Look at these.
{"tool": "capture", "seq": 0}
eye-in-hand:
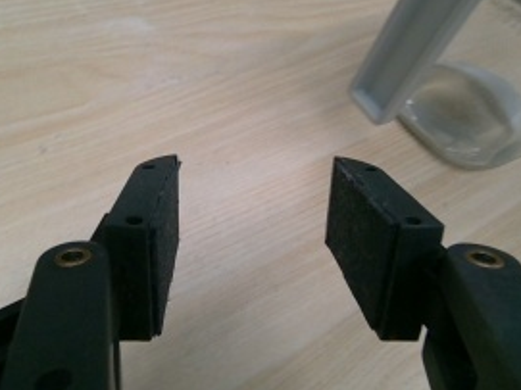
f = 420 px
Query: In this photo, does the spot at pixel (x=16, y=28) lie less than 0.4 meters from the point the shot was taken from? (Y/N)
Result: Y
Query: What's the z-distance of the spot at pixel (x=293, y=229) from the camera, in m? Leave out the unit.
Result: 0.156
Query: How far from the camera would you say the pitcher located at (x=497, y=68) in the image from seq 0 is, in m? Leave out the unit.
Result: 0.165
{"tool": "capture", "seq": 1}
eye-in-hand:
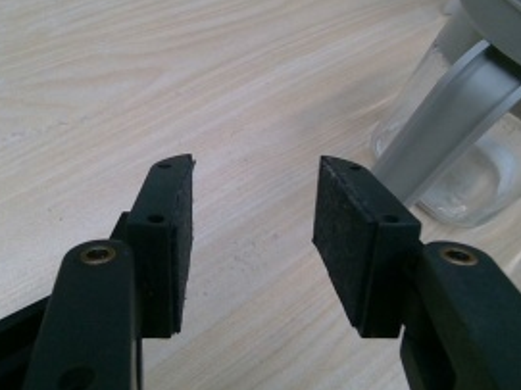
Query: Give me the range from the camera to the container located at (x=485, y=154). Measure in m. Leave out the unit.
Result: 0.171
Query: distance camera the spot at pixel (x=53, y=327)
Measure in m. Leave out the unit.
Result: 0.056
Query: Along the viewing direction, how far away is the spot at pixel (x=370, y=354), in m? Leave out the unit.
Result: 0.168
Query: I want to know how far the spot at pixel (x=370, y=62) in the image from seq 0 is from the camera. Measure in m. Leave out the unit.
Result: 0.161
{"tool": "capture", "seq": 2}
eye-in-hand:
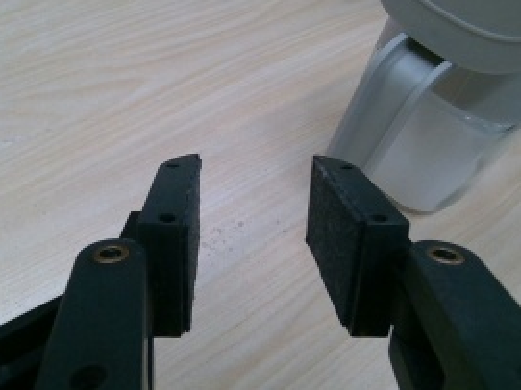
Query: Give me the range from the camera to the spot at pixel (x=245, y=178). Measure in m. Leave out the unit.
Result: 0.221
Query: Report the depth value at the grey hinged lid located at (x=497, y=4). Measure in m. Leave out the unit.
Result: 0.127
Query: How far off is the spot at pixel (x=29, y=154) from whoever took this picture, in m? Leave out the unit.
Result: 0.205
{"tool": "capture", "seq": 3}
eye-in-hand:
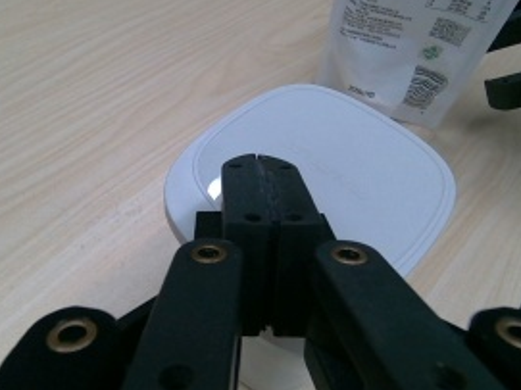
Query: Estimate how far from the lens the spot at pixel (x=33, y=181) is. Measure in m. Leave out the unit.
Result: 0.248
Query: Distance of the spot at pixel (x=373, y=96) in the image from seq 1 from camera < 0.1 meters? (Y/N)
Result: N
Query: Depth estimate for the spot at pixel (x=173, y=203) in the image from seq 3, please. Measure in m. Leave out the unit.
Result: 0.129
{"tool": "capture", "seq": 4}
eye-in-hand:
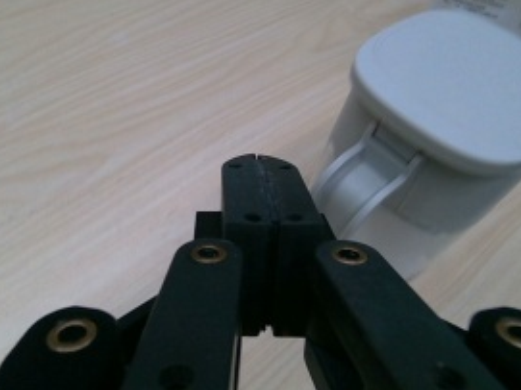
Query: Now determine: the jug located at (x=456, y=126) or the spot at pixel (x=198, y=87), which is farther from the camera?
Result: spot at pixel (x=198, y=87)
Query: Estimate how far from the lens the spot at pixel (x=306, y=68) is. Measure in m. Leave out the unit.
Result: 0.340
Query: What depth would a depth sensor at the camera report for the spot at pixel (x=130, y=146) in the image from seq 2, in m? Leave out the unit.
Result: 0.220
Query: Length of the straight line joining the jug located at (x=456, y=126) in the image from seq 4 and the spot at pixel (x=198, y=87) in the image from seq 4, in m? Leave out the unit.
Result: 0.203
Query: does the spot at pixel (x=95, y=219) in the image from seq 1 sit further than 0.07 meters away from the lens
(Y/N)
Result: Y
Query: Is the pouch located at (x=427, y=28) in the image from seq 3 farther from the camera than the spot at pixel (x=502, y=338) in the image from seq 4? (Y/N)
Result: Y
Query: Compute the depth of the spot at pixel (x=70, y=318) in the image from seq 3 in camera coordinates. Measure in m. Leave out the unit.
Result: 0.062
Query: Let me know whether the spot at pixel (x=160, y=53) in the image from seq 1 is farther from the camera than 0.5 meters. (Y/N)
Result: N
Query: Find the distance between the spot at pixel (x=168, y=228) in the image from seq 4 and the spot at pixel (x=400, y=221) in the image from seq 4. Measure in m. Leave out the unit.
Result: 0.122
